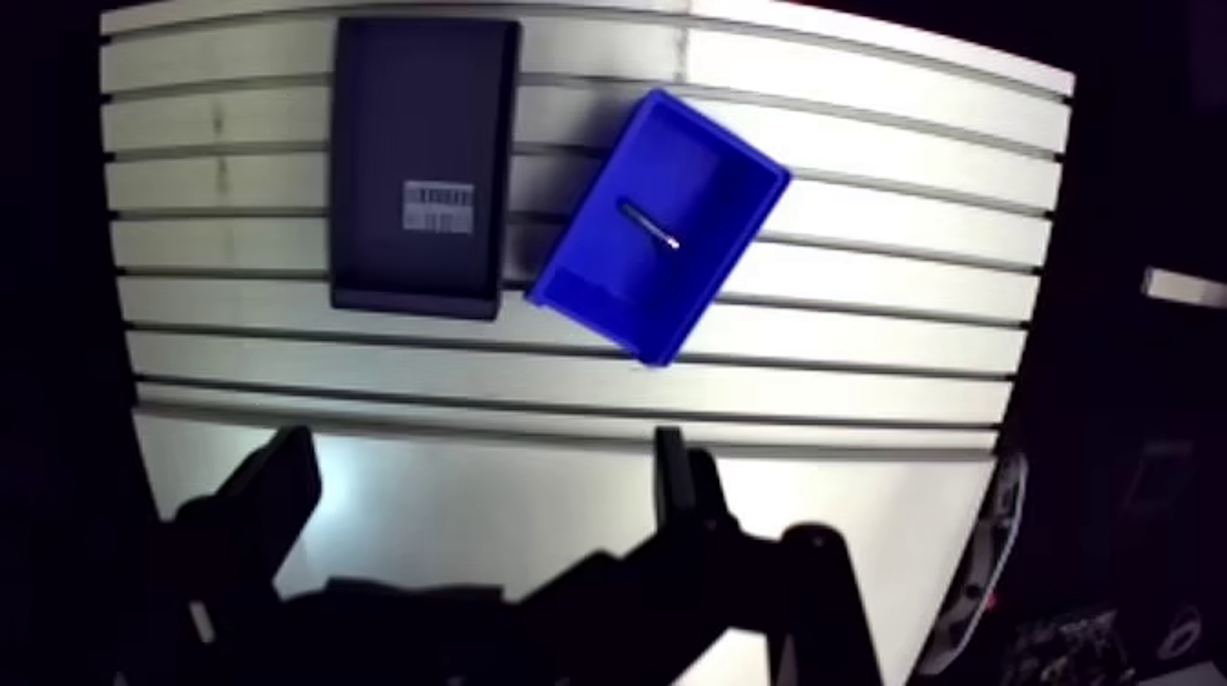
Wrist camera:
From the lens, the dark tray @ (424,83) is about 44.5 cm away.
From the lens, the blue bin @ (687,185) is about 48.4 cm away.
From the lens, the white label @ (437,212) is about 48.1 cm away.
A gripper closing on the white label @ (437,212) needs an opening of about 3.5 cm.
